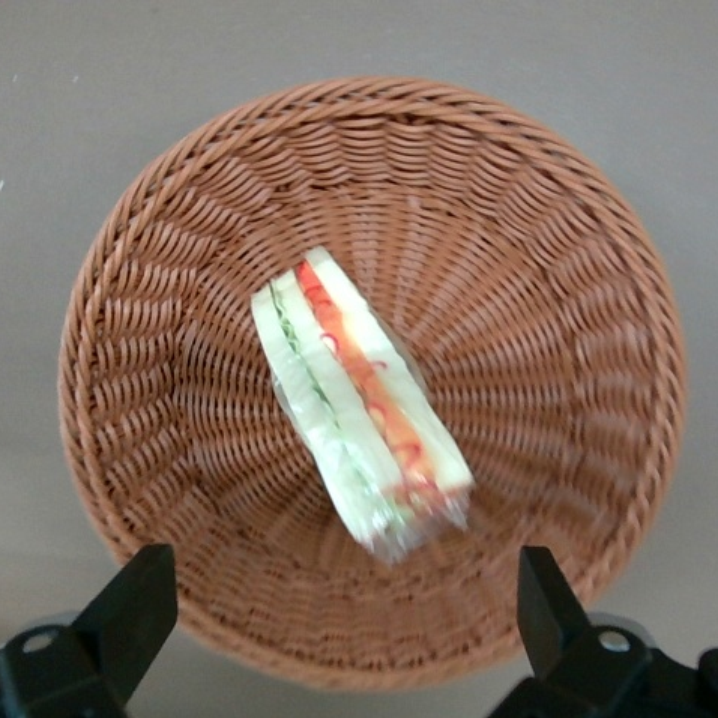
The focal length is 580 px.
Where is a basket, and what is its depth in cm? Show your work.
Pixel: (586, 301)
Endpoints: (115, 558), (624, 203)
Size in pixels = √((624 - 115)² + (558 - 203)²) = 621 px
Real size ≈ 29.2 cm
Distance = focal length × real size / size in pixels = 580 × 29.2 / 621 = 27.3 cm
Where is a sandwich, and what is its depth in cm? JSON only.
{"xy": [362, 407], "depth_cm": 22.4}
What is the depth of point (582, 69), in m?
0.299
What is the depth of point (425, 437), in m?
0.212
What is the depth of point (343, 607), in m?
0.317
